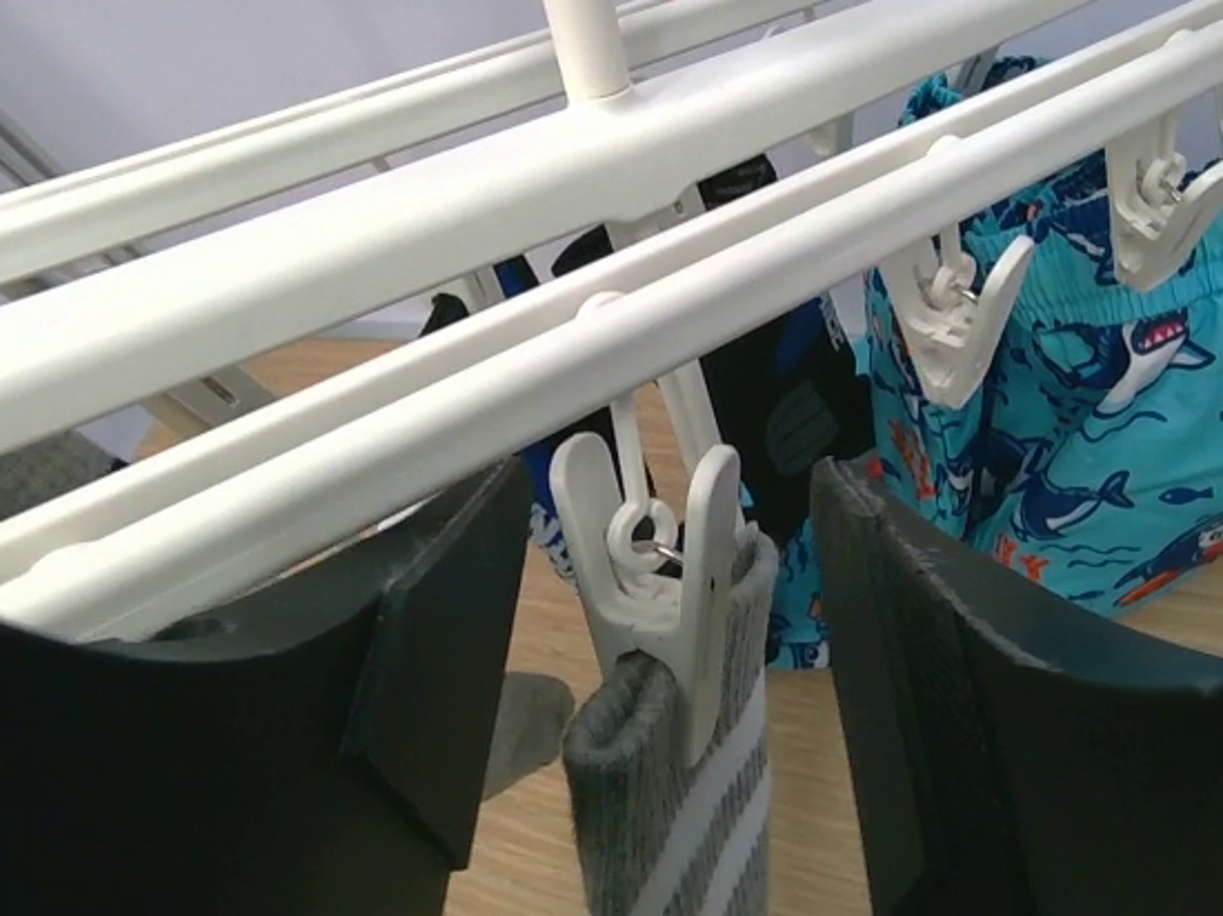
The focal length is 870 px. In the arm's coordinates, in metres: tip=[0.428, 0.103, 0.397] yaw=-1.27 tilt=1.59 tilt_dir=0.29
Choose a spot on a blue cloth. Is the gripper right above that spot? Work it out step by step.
Blue cloth: pixel (1137, 425)
Spot straight below the gripper: (667, 486)
Gap right in the image ≈ 0.118 m
Gap up in the image ≈ 0.095 m
Image right, in the arm's axes = (cos(yaw), sin(yaw)) = (cos(-1.27), sin(-1.27)) = (0.296, -0.955)
Image up, in the arm's axes = (-sin(yaw), cos(yaw)) = (0.955, 0.296)
Move = gap right × image right + gap up × image up = 0.118 × (0.296, -0.955) + 0.095 × (0.955, 0.296) = (0.126, -0.085) m
Goal = tip + move = (0.428, 0.103) + (0.126, -0.085) = (0.554, 0.018) m
Distance to move = √(0.126² + (-0.085)²) = 0.152 m
Lined up (within 0.02 m)? 0.152 ≥ 0.02, so no
